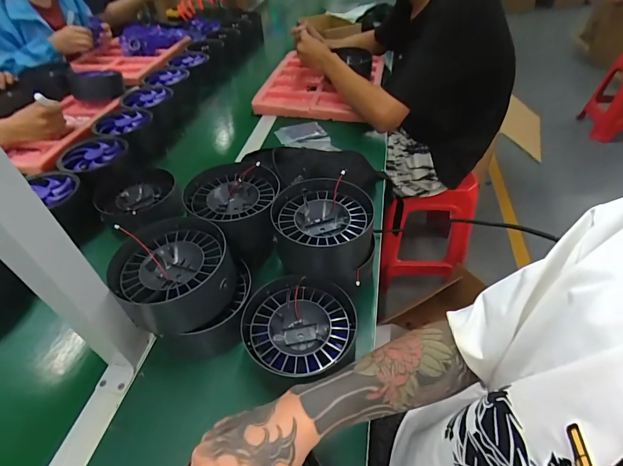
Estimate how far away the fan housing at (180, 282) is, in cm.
43.9
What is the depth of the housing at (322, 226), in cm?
49.6
